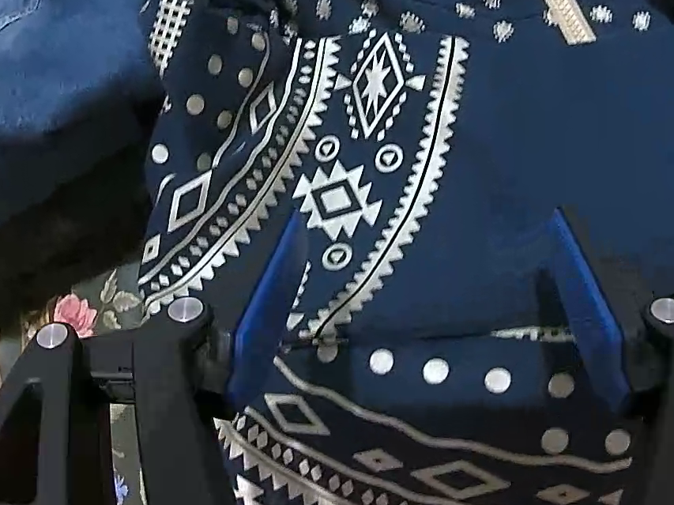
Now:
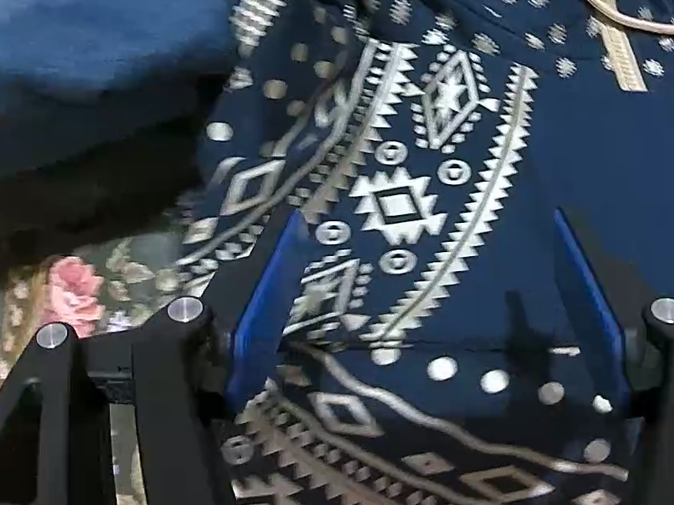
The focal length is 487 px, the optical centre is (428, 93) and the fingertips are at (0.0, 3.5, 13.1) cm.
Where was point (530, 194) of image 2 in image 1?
[472, 170]
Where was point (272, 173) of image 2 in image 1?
[205, 185]
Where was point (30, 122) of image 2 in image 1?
out of view
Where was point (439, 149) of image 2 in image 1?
[372, 137]
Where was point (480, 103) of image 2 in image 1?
[406, 84]
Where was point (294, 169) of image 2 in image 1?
[227, 178]
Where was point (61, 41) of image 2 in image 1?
[11, 94]
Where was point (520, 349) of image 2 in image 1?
[461, 335]
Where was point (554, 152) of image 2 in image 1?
[493, 120]
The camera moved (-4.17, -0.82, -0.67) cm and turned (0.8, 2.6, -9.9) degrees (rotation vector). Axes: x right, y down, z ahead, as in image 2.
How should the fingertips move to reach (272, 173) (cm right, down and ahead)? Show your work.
In image 1: (205, 185)
Lens distortion: too large to triangulate
Estimated depth ≈ 18.0 cm
Right of the camera ≈ -6.0 cm
Down from the camera ≈ 3.1 cm
Offset = (right, down, depth) - fingertips = (-6.0, 3.1, 18.0) - (0.0, 3.5, 13.1) = (-6.0, -0.4, 4.9) cm
Would the fingertips close on that exact spot? no
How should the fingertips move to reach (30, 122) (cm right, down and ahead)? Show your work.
In image 1: out of view, so can't triangulate
Estimated depth ≈ 14.3 cm
Right of the camera ≈ -15.6 cm
Down from the camera ≈ 1.1 cm
Offset = (right, down, depth) - fingertips = (-15.6, 1.1, 14.3) - (0.0, 3.5, 13.1) = (-15.6, -2.4, 1.2) cm
Would the fingertips close on that exact spot? no
